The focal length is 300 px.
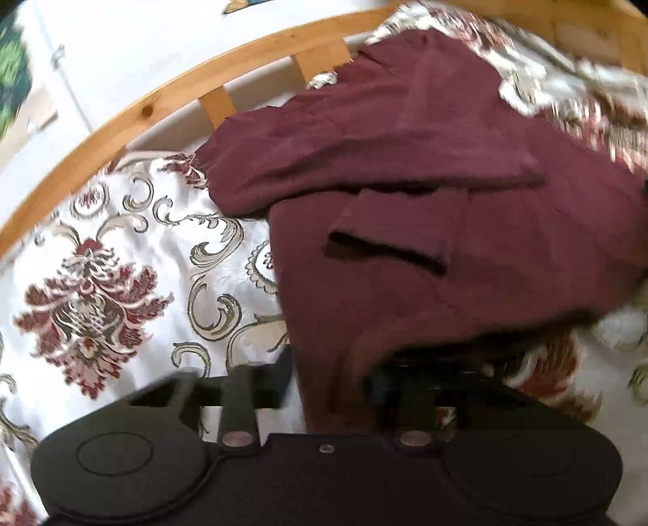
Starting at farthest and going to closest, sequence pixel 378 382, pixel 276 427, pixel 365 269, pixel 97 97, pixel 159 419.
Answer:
pixel 97 97 → pixel 365 269 → pixel 276 427 → pixel 378 382 → pixel 159 419

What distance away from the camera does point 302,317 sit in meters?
0.182

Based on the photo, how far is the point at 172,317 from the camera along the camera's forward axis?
0.229 metres

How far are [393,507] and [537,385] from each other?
0.378 ft

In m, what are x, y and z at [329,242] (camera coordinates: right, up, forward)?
(0.001, 0.027, 0.215)

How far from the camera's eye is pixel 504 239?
0.184 meters

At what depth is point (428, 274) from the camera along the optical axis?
18.1 cm

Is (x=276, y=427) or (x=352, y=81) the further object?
(x=352, y=81)

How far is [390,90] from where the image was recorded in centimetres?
33.6

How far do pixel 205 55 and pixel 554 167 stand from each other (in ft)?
1.837

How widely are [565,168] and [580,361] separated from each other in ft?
0.640

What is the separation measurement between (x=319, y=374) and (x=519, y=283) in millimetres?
130

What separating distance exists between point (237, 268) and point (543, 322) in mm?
224

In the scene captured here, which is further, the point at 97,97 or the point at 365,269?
the point at 97,97

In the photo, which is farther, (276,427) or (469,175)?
(469,175)

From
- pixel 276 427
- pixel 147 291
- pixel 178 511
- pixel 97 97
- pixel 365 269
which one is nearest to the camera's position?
pixel 178 511

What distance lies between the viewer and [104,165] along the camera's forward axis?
0.349m

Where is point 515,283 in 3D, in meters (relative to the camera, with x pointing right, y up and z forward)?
(0.114, -0.002, 0.160)

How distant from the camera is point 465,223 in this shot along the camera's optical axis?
204 millimetres

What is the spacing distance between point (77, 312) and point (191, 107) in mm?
367

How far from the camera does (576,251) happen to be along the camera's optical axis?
153mm

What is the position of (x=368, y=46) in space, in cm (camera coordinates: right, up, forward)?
(7.1, 40.8, 41.2)

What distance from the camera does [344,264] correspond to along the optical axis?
0.653 ft
